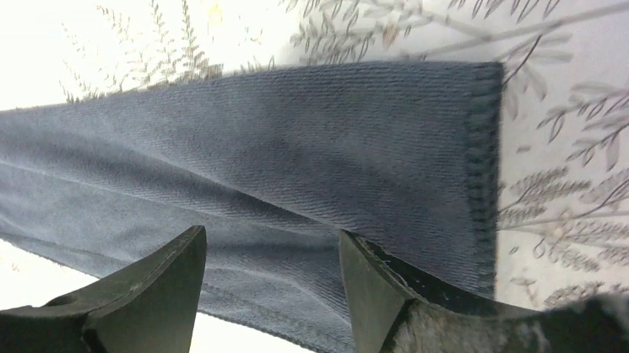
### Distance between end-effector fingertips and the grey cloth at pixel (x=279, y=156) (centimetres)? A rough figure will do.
roughly 3 centimetres

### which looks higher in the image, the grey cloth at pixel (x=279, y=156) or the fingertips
the grey cloth at pixel (x=279, y=156)

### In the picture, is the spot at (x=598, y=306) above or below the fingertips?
below

